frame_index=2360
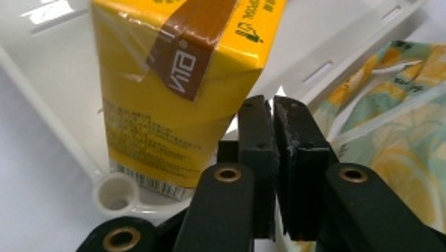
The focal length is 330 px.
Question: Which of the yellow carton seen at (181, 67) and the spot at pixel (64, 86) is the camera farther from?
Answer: the spot at pixel (64, 86)

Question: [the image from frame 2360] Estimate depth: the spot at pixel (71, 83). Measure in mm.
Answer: 178 millimeters

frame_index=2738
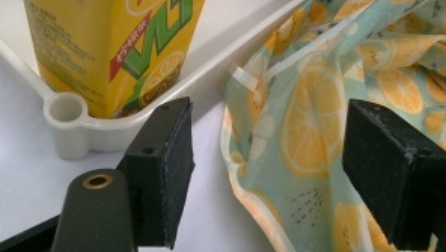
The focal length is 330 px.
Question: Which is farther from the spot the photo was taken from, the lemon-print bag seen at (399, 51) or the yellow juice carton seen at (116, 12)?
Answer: the lemon-print bag

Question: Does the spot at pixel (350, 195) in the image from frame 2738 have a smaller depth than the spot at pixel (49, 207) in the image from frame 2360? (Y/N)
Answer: Y

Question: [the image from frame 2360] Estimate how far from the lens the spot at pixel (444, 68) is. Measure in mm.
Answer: 159 millimeters

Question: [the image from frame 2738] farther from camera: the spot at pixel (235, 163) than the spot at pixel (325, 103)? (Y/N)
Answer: Y

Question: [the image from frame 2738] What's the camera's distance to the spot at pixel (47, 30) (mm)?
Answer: 120 millimeters

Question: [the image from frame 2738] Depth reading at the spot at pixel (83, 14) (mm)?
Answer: 103 millimeters

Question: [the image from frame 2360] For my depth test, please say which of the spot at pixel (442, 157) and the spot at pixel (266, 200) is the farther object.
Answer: the spot at pixel (442, 157)

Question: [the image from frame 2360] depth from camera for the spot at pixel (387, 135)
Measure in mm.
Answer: 138 millimeters

